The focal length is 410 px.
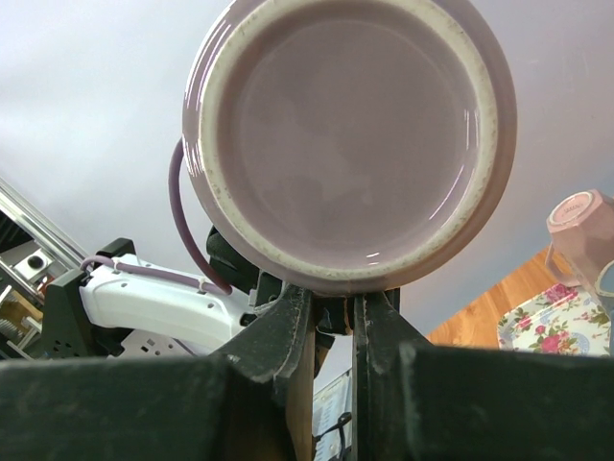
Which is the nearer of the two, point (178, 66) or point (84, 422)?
point (84, 422)

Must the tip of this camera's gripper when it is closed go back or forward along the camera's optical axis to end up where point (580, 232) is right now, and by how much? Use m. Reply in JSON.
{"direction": "forward", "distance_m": 0.228}

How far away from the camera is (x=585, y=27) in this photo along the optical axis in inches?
21.13

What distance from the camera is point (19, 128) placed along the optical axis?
77.2cm

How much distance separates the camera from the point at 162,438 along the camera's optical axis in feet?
0.101

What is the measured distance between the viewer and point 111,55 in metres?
0.685

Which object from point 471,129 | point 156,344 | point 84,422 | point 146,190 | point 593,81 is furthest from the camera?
point 146,190

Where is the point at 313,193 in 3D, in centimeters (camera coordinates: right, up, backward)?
(0.2, 1.0, -11.2)

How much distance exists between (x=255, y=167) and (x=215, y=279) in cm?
26.2

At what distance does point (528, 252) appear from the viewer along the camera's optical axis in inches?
25.67

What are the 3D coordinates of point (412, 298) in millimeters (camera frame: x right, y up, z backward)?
(189, -121, -724)

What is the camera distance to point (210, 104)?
10.6 cm

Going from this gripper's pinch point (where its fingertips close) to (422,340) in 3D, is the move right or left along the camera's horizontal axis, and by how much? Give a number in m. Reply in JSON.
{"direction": "right", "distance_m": 0.020}

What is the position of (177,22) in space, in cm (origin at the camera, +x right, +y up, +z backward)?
(-19.7, 32.0, -64.3)

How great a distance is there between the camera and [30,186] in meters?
0.813

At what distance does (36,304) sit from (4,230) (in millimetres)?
3479

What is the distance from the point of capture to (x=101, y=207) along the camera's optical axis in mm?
796

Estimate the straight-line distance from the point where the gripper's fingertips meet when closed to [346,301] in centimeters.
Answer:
2.7

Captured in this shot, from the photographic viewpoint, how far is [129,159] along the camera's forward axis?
29.43 inches

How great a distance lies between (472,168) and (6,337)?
206.80 inches

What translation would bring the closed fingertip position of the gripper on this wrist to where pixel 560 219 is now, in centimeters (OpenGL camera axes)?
(25.8, 2.8, -25.6)

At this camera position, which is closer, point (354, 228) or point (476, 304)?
point (354, 228)

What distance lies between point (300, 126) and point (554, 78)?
0.610 metres

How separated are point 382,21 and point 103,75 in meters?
0.724

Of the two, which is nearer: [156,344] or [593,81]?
[156,344]

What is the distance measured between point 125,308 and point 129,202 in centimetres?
41.9

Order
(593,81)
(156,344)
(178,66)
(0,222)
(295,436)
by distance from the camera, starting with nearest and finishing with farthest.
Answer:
(295,436)
(156,344)
(593,81)
(178,66)
(0,222)
